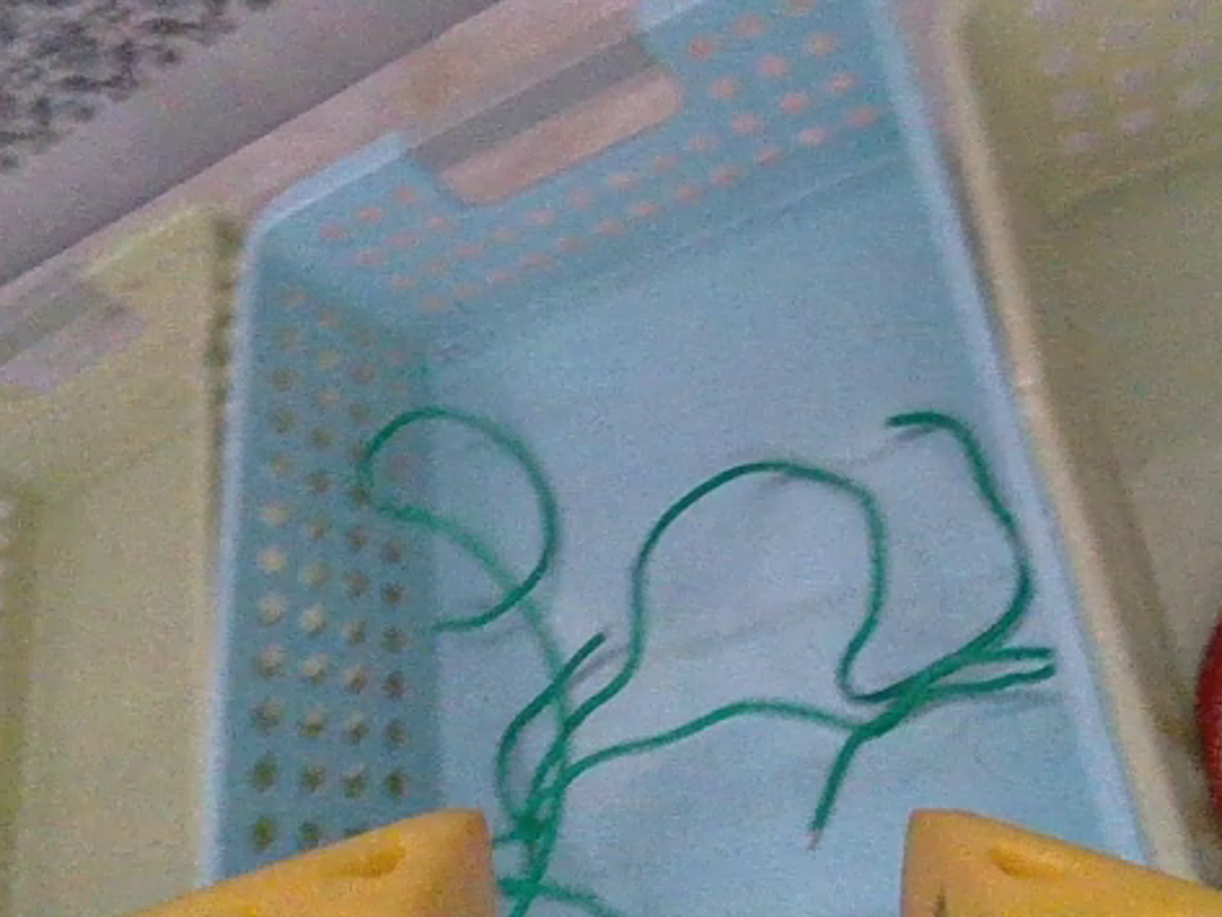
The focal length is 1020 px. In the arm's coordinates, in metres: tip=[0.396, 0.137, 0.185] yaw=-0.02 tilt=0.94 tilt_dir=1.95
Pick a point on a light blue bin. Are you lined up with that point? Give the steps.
Light blue bin: pixel (288, 597)
Going straight down, the gripper lands at: (1041, 877)
Offset right in the picture: about -0.186 m
Offset up in the picture: about 0.075 m
Picture right, in the arm's axes = (cos(yaw), sin(yaw)) = (cos(-0.02), sin(-0.02)) = (1.000, -0.020)
Picture up, in the arm's axes = (-sin(yaw), cos(yaw)) = (0.020, 1.000)
Move = offset right * picture right + offset up * picture up = -0.186 * (1.000, -0.020) + 0.075 * (0.020, 1.000) = (-0.184, 0.079) m
Goal = tip + move = (0.396, 0.137) + (-0.184, 0.079) = (0.212, 0.216) m
Length of the move = sqrt((-0.184)^2 + 0.079^2) = 0.200 m
Lined up (within 0.02 m)? 0.200 >= 0.02, so no
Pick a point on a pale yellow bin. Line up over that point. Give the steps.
Pale yellow bin: pixel (1106, 107)
Going straight down, the gripper lands at: (1041, 877)
Offset right in the picture: about 0.044 m
Offset up in the picture: about 0.182 m
Picture right, in the arm's axes = (cos(yaw), sin(yaw)) = (cos(-0.02), sin(-0.02)) = (1.000, -0.020)
Picture up, in the arm's axes = (-sin(yaw), cos(yaw)) = (0.020, 1.000)
Move = offset right * picture right + offset up * picture up = 0.044 * (1.000, -0.020) + 0.182 * (0.020, 1.000) = (0.048, 0.181) m
Goal = tip + move = (0.396, 0.137) + (0.048, 0.181) = (0.444, 0.318) m
Length of the move = sqrt(0.048^2 + 0.181^2) = 0.187 m
Lined up already (within 0.02 m)? 0.187 >= 0.02, so no
